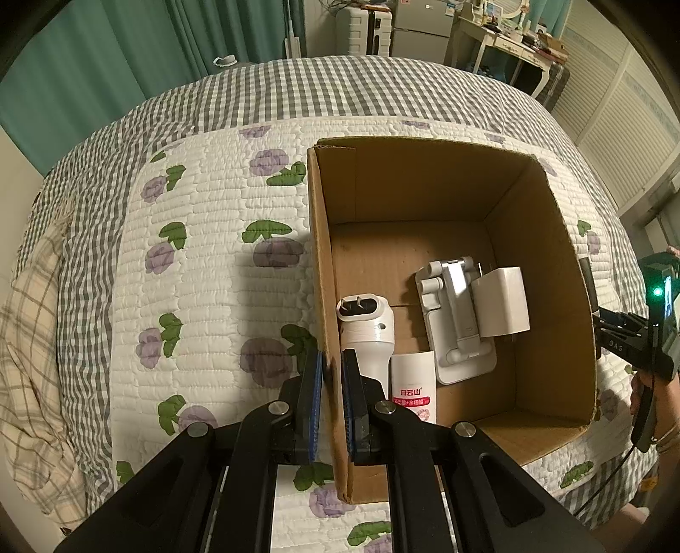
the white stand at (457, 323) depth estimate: 19 centimetres.
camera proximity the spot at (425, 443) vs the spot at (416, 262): The spot at (425, 443).
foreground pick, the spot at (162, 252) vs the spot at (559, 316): The spot at (559, 316).
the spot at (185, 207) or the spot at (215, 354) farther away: The spot at (185, 207).
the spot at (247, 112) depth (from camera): 32 centimetres.
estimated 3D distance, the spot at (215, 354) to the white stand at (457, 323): 21 centimetres.
